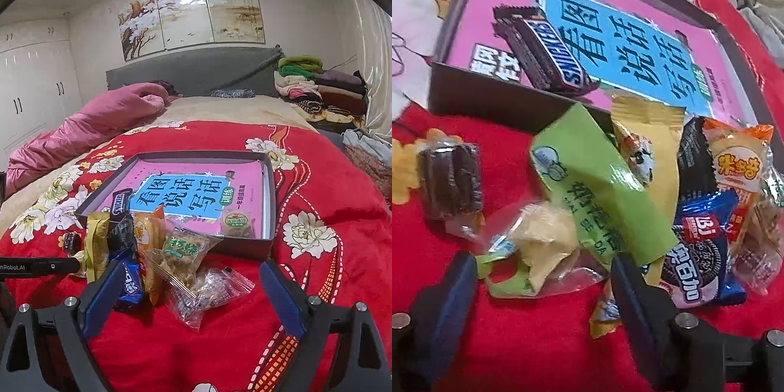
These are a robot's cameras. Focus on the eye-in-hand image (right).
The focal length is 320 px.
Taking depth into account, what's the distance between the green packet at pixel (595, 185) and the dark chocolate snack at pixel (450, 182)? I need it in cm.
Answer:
5.8
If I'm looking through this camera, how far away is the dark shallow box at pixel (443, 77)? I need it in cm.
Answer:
13.2
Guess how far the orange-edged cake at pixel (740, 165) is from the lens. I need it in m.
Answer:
0.152
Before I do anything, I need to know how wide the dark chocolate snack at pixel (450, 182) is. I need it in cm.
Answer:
2.4
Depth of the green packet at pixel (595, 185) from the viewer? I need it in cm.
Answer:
13.0
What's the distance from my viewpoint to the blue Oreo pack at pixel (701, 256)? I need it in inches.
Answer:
5.7
